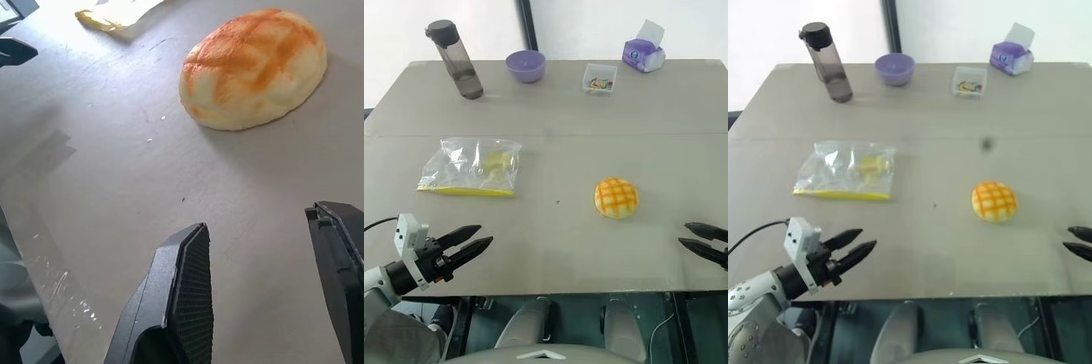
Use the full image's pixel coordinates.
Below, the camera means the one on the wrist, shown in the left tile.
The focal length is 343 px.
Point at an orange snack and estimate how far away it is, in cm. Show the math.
Location: (253, 68)
Opposite edges: (190, 115), (314, 27)
Span in pixels = sqrt((314 - 190)^2 + (115 - 27)^2) = 152 px
True span: about 8.4 cm
Distance from the camera = focal length * true span / span in pixels = 343 * 8.4 / 152 = 19.0 cm
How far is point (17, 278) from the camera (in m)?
0.41
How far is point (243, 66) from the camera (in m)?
0.18
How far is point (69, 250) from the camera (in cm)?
20.7
